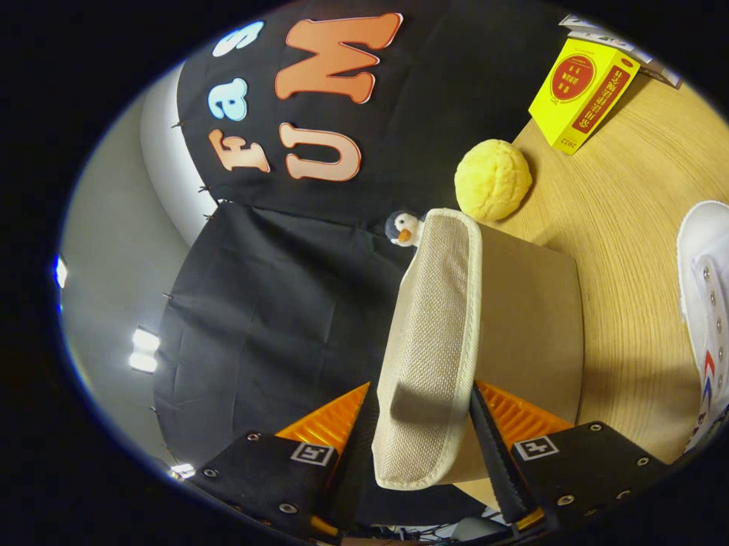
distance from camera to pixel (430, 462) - 0.093 meters
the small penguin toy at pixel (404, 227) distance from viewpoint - 0.612 meters
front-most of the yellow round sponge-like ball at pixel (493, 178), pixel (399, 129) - The yellow round sponge-like ball at pixel (493, 178)
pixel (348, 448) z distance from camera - 0.073 meters
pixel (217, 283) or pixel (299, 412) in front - Pixel (299, 412)
